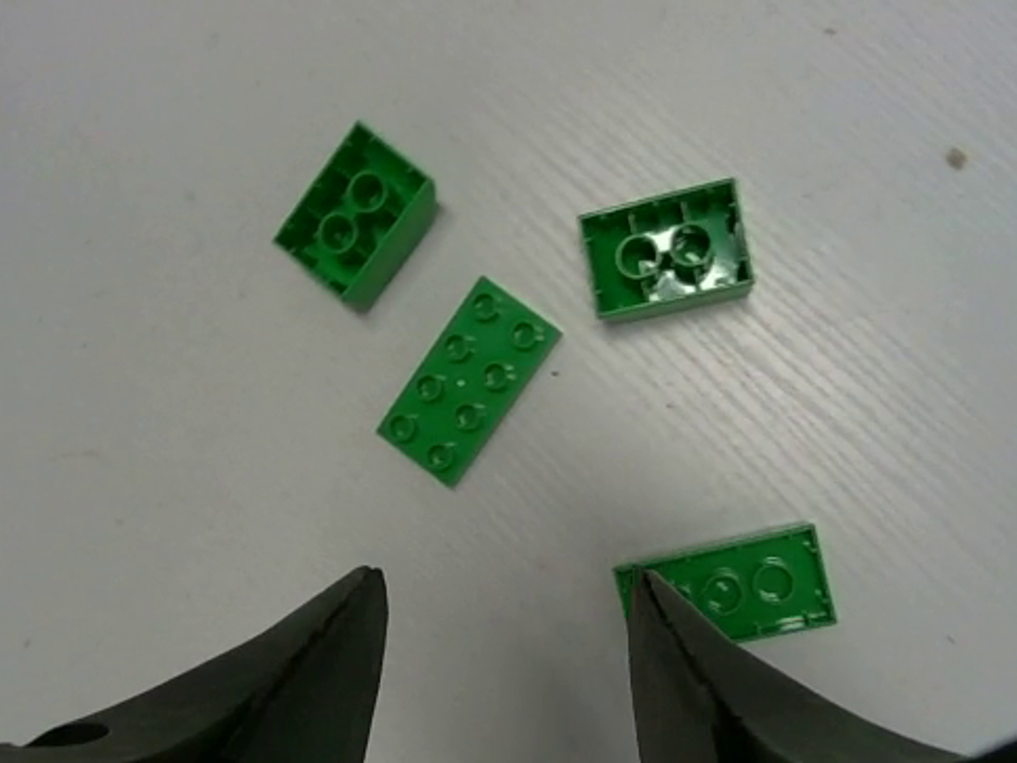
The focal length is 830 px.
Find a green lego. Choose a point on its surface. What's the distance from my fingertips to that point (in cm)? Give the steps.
Where the fingertips would meet: at (505, 587), depth ≈ 14.9 cm
Green lego: at (368, 204), depth ≈ 26.8 cm
Ahead = object depth - fingertip depth = 26.8 - 14.9 = 11.9 cm
Right of the fingertips ≈ -5.0 cm
Down from the fingertips ≈ -11.1 cm
Distance = sqrt(ahead^2 + right^2 + down^2) = sqrt(11.9^2 + (-5.0)^2 + (-11.1)^2) = 17.0 cm
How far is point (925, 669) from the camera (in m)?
0.258
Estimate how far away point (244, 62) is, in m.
0.286
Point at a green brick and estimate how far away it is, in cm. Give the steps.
Location: (669, 253)
Opposite edges: (590, 269), (744, 236)
Span in the image = sqrt((744 - 590)^2 + (269 - 236)^2) = 157 px
True span ≈ 4.6 cm
Distance = focal length * true span / span in the image = 830 * 4.6 / 157 = 24.3 cm
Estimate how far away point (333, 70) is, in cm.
28.0
